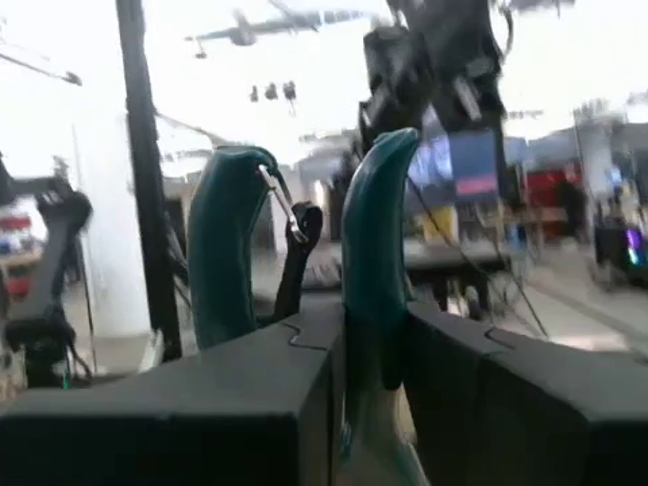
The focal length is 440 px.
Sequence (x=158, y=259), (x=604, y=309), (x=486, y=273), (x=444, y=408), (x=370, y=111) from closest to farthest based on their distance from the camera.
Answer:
(x=444, y=408), (x=370, y=111), (x=158, y=259), (x=486, y=273), (x=604, y=309)

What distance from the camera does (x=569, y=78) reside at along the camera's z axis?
4173 millimetres

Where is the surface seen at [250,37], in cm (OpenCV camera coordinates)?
(-61.9, -173.6, 371.3)

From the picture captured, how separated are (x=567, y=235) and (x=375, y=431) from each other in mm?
5263

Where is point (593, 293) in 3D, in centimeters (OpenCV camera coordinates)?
(271.3, 51.0, 434.9)

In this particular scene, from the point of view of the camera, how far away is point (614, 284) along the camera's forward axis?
453.0cm

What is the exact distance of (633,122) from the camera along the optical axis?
4260mm

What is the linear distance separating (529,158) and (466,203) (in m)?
4.022

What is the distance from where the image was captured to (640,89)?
414.6cm

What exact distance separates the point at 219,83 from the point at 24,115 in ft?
5.276

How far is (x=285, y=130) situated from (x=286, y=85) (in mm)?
387

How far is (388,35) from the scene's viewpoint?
48.4 cm

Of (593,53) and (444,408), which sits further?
(593,53)

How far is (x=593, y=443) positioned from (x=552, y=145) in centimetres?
508.1

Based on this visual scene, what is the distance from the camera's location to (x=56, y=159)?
3767 millimetres

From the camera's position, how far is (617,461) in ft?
0.124

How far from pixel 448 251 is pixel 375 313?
1092 millimetres

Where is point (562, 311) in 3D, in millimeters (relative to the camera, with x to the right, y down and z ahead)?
(2144, 613, 3893)

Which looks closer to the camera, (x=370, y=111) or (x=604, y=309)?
(x=370, y=111)

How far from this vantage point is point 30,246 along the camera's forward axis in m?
3.469

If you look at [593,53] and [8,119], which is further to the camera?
[593,53]

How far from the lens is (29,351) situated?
2.482ft

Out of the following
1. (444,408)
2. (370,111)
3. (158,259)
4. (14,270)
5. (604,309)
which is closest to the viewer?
(444,408)
